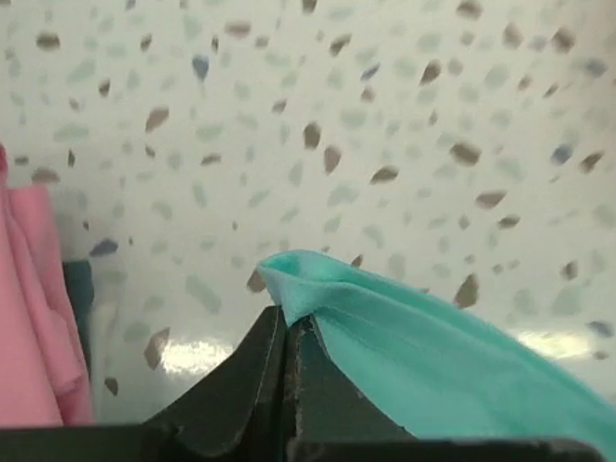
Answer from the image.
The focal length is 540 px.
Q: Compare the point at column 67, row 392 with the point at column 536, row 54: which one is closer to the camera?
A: The point at column 67, row 392
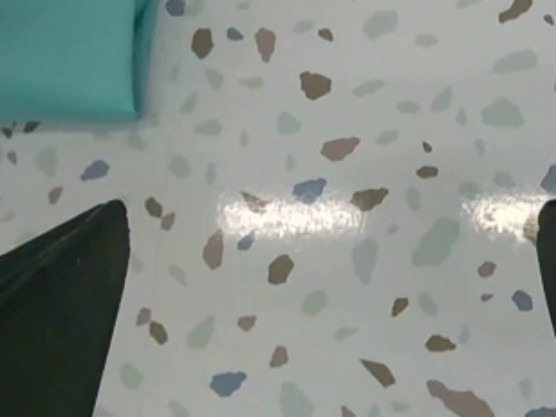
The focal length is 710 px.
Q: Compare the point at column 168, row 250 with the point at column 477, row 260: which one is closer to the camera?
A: The point at column 477, row 260
